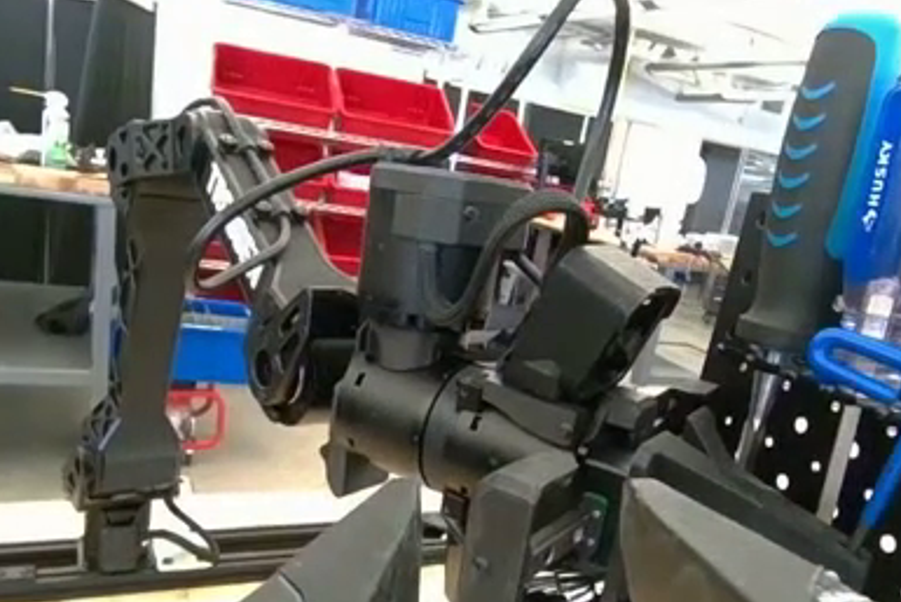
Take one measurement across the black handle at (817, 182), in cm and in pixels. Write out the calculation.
Real size: about 11.2 cm
Edge pixels: (773, 350), (859, 26)
Size in the image = sqrt((859 - 773)^2 + (350 - 26)^2) = 335 px
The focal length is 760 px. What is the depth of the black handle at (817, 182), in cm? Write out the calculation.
Distance from the camera = focal length * real size / size in the image = 760 * 11.2 / 335 = 25.4 cm
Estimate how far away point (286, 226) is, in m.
0.409
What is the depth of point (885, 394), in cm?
23.0
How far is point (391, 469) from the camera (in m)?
0.310
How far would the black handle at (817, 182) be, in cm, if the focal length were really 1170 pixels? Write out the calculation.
Distance from the camera = focal length * real size / size in the image = 1170 * 11.2 / 335 = 39.1 cm
